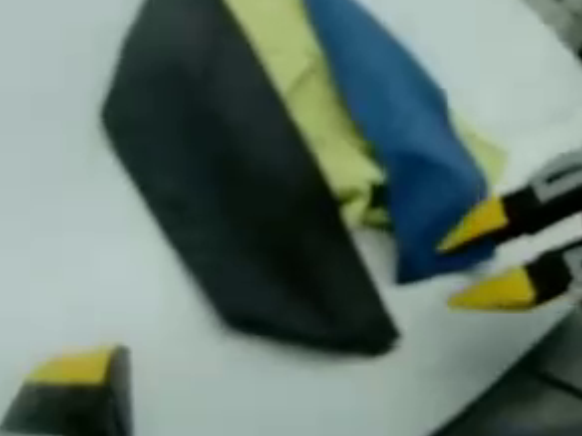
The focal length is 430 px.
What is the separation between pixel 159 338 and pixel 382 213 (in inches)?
6.57

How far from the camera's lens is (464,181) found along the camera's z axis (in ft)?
0.966

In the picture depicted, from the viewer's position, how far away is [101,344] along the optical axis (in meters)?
0.200

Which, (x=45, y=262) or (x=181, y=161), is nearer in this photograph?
(x=45, y=262)

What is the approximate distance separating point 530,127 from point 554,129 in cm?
5.3

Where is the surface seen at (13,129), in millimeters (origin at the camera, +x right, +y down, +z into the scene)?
(-191, -52, 240)

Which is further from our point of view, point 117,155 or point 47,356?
point 117,155

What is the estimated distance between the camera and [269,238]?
0.774 feet

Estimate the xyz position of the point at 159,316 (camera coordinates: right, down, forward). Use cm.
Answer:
(-7.1, 5.3, 21.8)

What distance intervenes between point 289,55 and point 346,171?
136 mm

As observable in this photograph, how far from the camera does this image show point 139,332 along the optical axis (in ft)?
0.689

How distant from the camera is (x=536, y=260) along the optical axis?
0.197 m

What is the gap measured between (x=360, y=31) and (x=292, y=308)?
28.0cm

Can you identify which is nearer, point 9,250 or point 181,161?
point 9,250

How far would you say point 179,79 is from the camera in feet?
0.908

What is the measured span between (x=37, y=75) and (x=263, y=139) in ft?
0.609

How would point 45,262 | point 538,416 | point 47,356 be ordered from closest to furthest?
point 47,356 < point 45,262 < point 538,416

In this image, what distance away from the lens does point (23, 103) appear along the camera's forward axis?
0.823 ft

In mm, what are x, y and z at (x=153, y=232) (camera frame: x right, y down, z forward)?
(-81, 9, 242)

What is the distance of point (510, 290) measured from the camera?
201 millimetres

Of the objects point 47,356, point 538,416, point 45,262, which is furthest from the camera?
point 538,416

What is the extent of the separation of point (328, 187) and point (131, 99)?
0.146m

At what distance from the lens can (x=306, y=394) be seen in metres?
0.219
